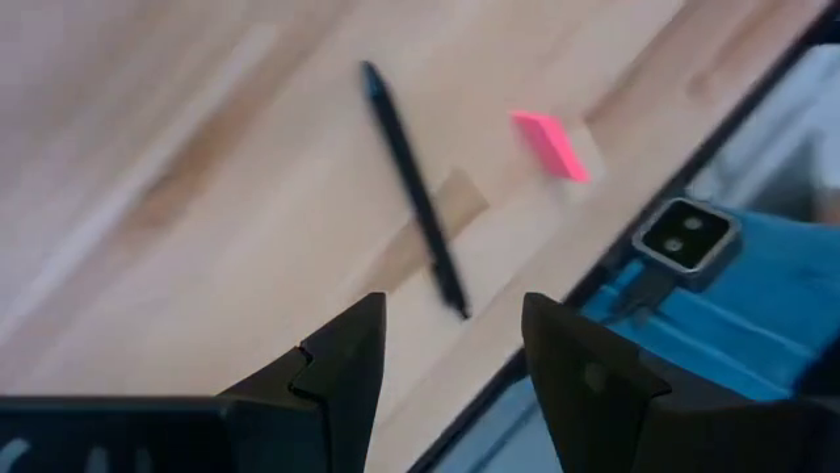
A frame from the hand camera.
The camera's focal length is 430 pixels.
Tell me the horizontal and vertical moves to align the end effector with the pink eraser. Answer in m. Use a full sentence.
The planar move that aligns the end effector with the pink eraser is 0.05 m to the right and 0.04 m up.

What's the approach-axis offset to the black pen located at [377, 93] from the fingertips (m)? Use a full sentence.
Along the tool axis, the black pen sits beyond the tool tip by 0.09 m.

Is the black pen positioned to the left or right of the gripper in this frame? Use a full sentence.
The black pen lies to the gripper's left.

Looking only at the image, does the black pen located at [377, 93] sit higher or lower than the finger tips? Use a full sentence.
The black pen located at [377, 93] is higher in the image.

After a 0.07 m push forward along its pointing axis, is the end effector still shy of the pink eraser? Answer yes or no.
Yes

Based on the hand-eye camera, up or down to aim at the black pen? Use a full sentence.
In the camera picture, the jaws need to travel toward the black pen by going up.

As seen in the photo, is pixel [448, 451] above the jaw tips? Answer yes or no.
No.

